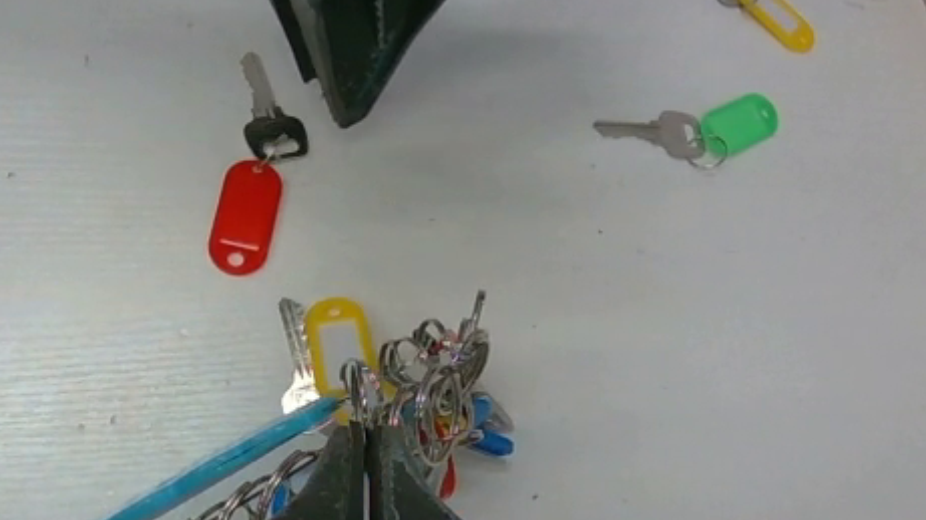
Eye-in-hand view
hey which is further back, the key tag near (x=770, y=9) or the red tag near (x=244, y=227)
My answer is the key tag.
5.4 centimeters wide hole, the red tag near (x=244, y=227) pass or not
yes
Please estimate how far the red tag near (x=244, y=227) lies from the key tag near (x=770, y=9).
Estimated: 11.7 inches.
